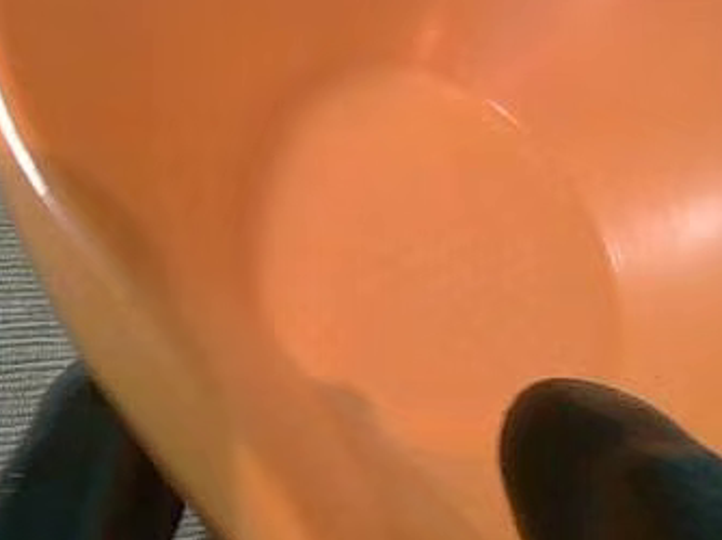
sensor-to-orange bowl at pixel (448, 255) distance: 18.3 cm
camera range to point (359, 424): 14.7 cm
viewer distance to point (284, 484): 7.2 cm
